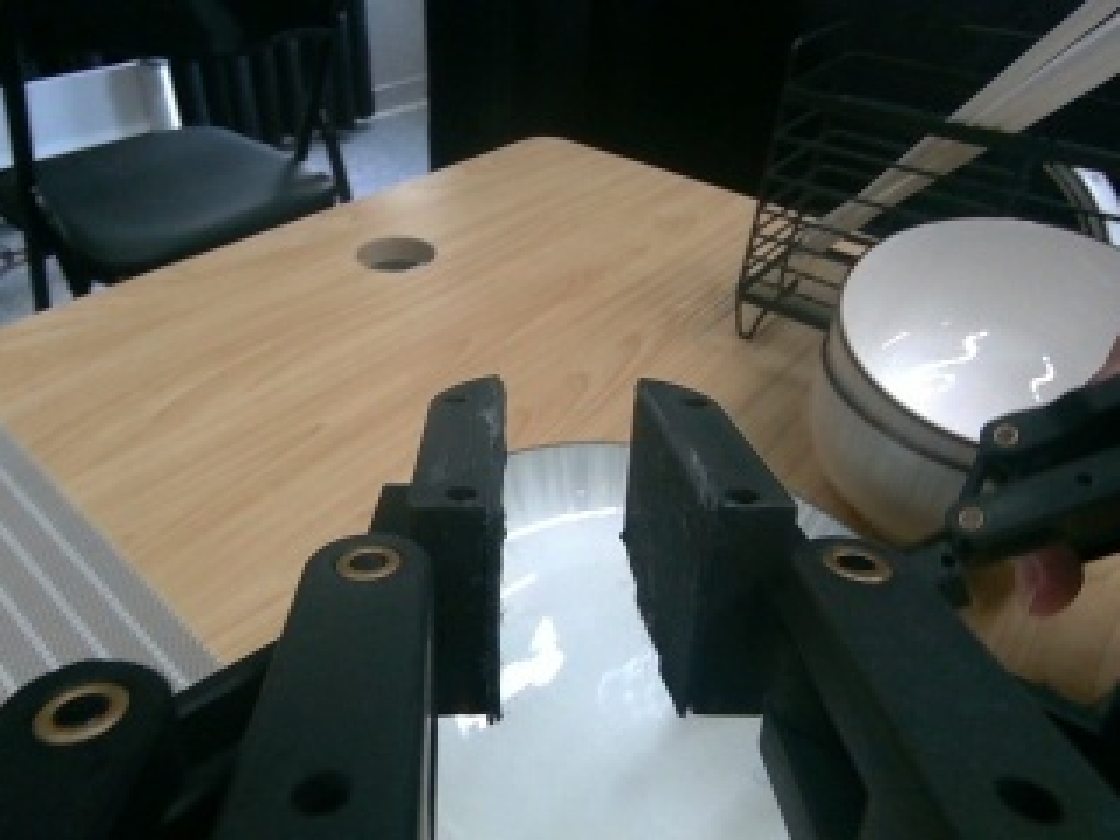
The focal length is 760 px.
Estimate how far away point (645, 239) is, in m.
0.51
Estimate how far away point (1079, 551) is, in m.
0.18
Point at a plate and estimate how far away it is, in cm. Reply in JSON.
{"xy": [593, 764], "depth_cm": 21.4}
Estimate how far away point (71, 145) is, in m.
1.68
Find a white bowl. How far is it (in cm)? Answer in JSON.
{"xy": [985, 306], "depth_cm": 27.9}
